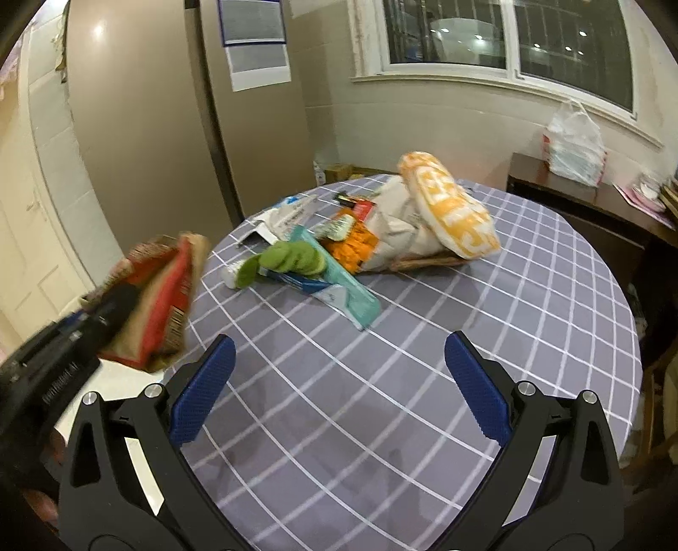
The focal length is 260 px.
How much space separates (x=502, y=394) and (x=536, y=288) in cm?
21.7

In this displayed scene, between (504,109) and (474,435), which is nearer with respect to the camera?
(474,435)

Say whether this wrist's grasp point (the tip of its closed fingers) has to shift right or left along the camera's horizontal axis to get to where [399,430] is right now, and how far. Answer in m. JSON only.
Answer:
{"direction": "right", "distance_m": 0.037}

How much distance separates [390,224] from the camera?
232mm

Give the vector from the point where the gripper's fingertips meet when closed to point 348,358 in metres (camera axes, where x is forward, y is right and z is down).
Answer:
(0.062, 0.005, 0.038)

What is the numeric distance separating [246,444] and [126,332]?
0.351 feet

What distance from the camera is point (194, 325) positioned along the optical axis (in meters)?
0.229

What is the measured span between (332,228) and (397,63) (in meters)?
1.357

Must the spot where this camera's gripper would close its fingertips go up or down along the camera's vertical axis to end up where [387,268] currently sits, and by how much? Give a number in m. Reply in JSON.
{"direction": "up", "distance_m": 0.030}

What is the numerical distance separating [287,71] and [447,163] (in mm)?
845

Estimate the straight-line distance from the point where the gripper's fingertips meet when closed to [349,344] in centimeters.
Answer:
7.9

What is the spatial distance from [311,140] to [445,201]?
155.5 cm

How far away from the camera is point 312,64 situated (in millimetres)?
1212

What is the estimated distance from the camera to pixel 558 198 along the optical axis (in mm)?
576

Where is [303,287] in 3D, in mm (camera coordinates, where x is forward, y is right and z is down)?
(245, -35, 25)

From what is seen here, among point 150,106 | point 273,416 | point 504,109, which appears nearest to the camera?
point 273,416

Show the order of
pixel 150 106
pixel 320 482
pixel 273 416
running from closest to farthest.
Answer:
pixel 320 482 → pixel 273 416 → pixel 150 106

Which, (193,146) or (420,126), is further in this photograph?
(420,126)

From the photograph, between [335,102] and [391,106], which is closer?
[391,106]

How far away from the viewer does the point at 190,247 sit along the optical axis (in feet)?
0.505

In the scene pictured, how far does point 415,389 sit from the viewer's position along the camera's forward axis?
0.163 m

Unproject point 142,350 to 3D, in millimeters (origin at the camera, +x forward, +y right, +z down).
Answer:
(107, -109, 49)

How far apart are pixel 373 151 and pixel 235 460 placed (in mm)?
1454

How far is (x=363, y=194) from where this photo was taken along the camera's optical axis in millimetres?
424

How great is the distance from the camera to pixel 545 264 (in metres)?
0.241

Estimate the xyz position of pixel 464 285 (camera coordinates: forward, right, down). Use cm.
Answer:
(23.6, 12.2, 2.3)

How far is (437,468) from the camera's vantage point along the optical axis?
11.4 cm
